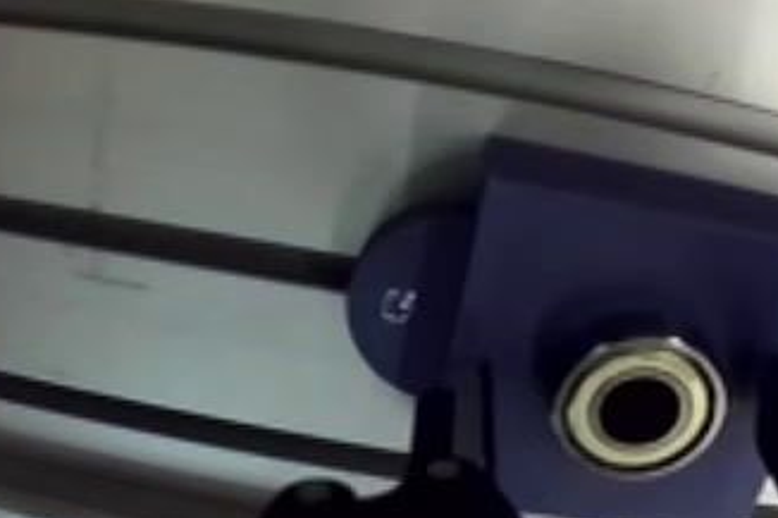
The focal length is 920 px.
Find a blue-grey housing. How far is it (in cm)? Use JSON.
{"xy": [657, 285], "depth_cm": 17.0}
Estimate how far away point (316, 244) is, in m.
0.195
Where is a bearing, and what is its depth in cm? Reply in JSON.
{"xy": [640, 404], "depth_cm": 17.5}
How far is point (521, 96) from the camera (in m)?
0.181
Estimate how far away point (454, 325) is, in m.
0.176
